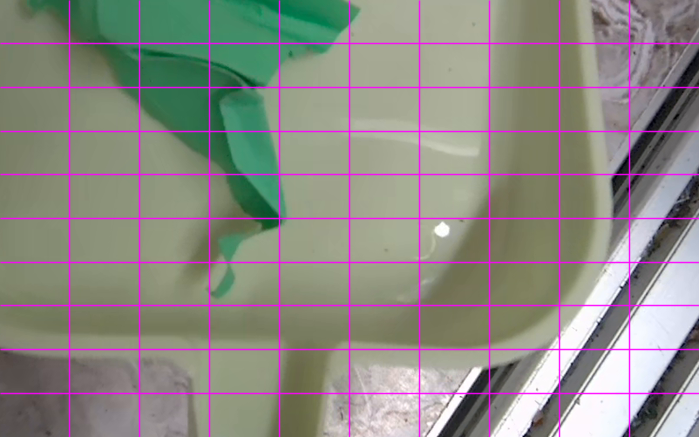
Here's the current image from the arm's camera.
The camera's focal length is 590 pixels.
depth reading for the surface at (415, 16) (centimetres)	12.9
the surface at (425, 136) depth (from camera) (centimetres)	12.6
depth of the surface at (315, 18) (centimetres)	12.0
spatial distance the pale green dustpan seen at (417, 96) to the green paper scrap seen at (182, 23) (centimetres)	5.1
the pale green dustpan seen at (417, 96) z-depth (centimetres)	12.7
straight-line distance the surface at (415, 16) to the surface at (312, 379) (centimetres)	7.6
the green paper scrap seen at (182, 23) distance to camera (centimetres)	11.0
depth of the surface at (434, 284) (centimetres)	12.3
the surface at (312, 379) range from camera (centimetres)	9.2
